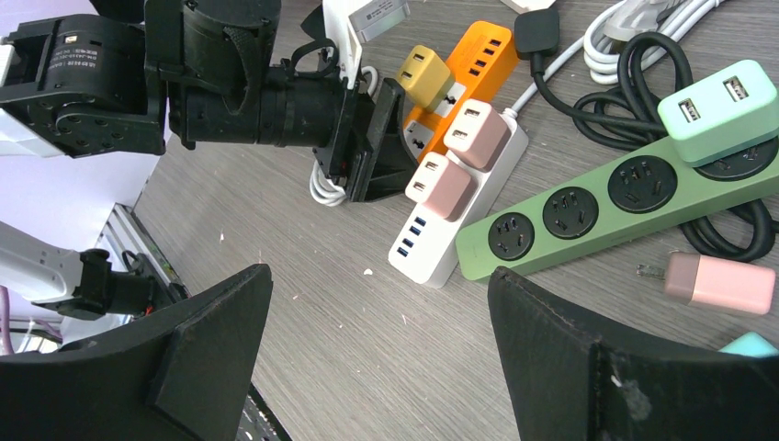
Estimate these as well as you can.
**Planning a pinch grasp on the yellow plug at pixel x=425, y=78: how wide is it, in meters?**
0.047 meters

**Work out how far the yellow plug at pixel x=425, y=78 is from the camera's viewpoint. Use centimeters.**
34.2 centimeters

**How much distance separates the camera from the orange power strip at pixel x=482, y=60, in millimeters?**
355 millimeters

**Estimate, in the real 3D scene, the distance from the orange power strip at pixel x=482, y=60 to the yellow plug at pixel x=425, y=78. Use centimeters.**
5.8 centimeters

